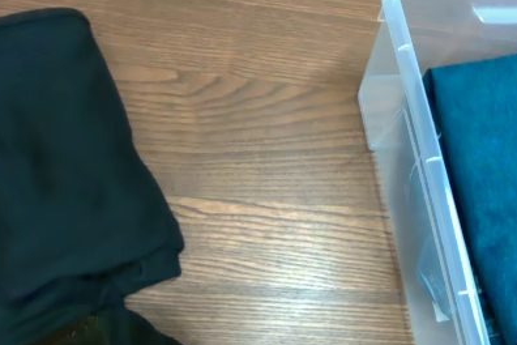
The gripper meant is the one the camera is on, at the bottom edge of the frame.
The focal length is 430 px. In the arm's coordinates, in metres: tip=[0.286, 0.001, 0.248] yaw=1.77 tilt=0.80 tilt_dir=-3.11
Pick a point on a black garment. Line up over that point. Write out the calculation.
Black garment: pixel (33, 162)
Going straight down, the gripper lands at: (252, 337)
Gap right in the picture: about -0.165 m
Gap up in the picture: about 0.115 m
Picture right, in the arm's axes = (cos(yaw), sin(yaw)) = (cos(1.77), sin(1.77)) = (-0.198, 0.980)
Picture up, in the arm's axes = (-sin(yaw), cos(yaw)) = (-0.980, -0.198)
Move = gap right * picture right + gap up * picture up = -0.165 * (-0.198, 0.980) + 0.115 * (-0.980, -0.198) = (-0.080, -0.184) m
New position = tip + move = (0.286, 0.001) + (-0.080, -0.184) = (0.206, -0.183) m
Distance to move = sqrt((-0.080)^2 + (-0.184)^2) = 0.201 m
Lined up already (within 0.02 m)? 0.201 >= 0.02, so no
